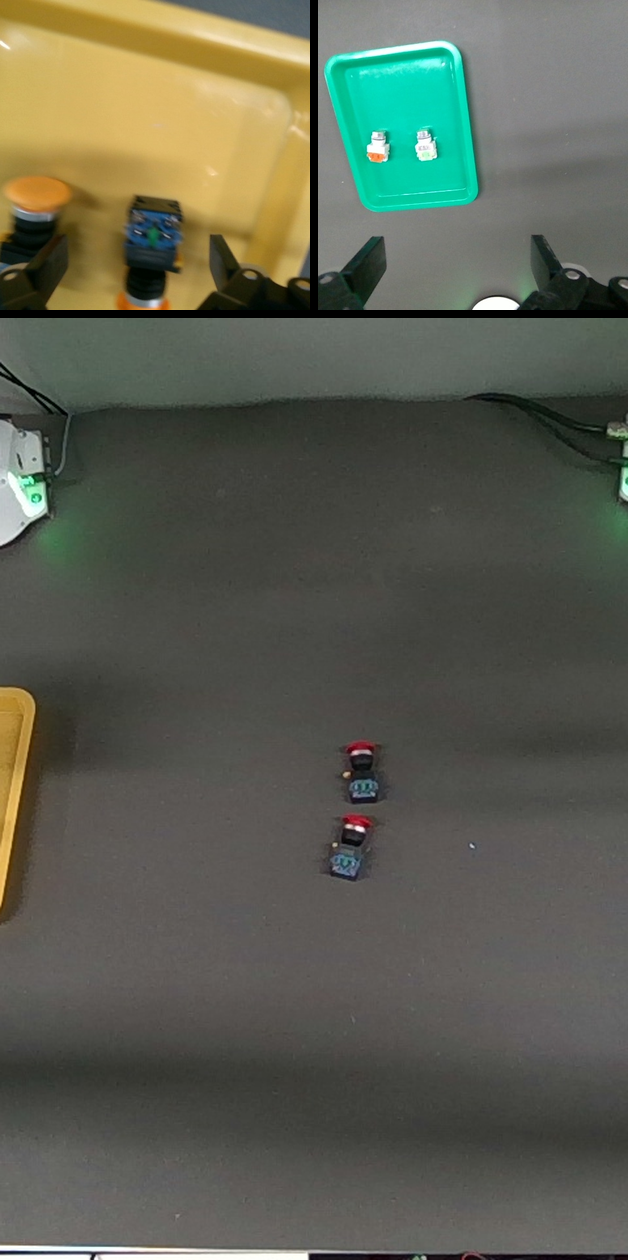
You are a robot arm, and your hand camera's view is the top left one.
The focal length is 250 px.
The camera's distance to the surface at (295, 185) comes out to 6 inches.
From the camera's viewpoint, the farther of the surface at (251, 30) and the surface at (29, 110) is the surface at (29, 110).
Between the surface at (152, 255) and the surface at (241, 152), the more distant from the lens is the surface at (241, 152).
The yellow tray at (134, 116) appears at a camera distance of 7 inches.
